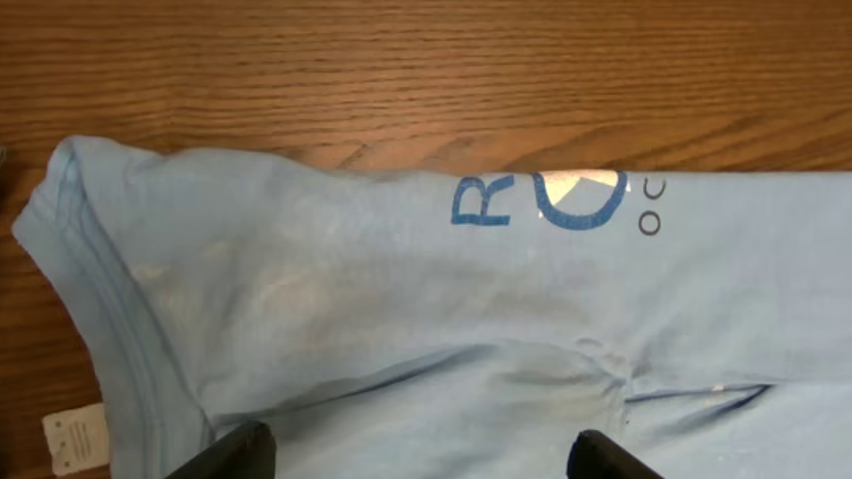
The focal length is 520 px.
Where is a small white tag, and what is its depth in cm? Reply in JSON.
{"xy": [73, 440], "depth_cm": 21.6}
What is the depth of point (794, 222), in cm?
31.0
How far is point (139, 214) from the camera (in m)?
0.211
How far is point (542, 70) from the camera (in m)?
0.266
